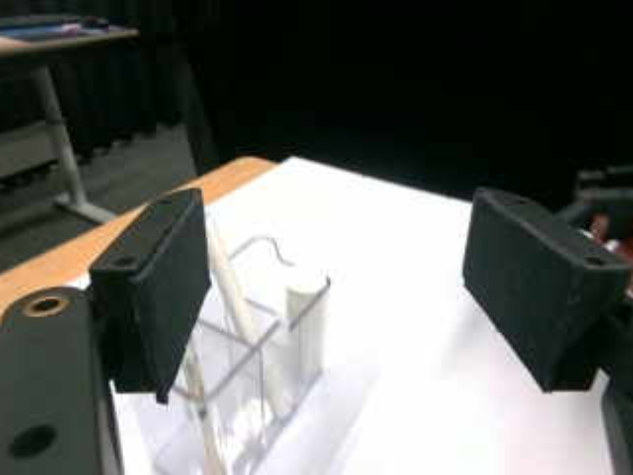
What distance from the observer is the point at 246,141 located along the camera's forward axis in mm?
1563

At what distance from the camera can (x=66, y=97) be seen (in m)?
2.170

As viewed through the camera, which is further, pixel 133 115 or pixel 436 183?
pixel 133 115

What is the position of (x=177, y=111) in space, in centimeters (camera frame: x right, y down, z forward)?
(-93.6, -84.3, 285.5)

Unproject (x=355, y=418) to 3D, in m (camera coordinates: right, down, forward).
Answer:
(0.027, 0.127, 0.300)

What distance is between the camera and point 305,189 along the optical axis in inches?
23.57

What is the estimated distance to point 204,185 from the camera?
2.121ft

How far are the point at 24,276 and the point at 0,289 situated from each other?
1.02 inches

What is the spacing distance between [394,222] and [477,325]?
7.19 inches

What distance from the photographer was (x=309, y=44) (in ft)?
3.654

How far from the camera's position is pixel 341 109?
1.098 meters

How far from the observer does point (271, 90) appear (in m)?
1.321

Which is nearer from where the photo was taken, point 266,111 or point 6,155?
point 266,111

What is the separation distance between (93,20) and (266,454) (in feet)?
5.389

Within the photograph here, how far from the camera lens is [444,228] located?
522 mm

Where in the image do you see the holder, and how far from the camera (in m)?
(248, 380), 0.217 m

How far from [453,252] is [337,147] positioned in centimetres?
72.7

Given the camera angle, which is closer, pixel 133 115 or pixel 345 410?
pixel 345 410
